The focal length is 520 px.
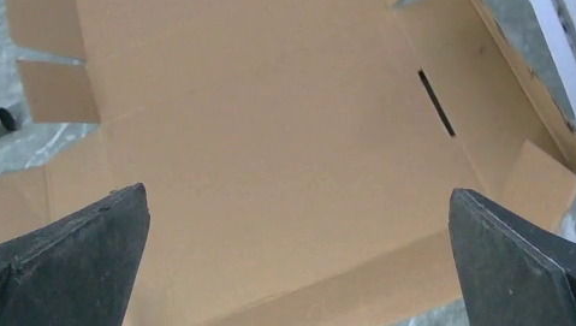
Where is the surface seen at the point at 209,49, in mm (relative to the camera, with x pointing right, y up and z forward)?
(-66, 97, 447)

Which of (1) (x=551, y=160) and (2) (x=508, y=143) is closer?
(1) (x=551, y=160)

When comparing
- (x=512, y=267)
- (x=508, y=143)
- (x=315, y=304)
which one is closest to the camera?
(x=512, y=267)

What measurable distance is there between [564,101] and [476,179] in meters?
0.090

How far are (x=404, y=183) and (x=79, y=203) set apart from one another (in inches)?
10.42

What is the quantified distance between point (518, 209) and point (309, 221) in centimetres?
15.0

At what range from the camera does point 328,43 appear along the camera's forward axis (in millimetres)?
424

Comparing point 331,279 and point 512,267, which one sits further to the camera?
point 331,279

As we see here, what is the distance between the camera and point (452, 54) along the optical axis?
0.397 metres

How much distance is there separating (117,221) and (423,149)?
298 millimetres

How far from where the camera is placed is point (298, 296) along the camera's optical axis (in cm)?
36.1

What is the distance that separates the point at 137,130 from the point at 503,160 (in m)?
0.293

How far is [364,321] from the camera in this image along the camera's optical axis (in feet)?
1.025

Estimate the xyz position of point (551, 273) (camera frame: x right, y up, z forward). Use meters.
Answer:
(0.042, -0.018, 0.082)

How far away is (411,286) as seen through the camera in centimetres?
31.4

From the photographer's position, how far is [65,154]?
0.457 meters

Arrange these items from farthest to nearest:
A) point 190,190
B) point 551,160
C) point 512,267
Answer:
point 190,190 > point 551,160 > point 512,267

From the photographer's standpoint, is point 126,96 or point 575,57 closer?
point 575,57

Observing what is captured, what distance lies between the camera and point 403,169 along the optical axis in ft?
1.278

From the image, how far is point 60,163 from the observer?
456 mm

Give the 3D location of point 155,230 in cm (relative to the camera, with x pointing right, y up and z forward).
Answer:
(-10.3, -5.2, 42.1)

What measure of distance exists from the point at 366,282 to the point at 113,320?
239 mm

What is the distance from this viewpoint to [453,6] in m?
0.406
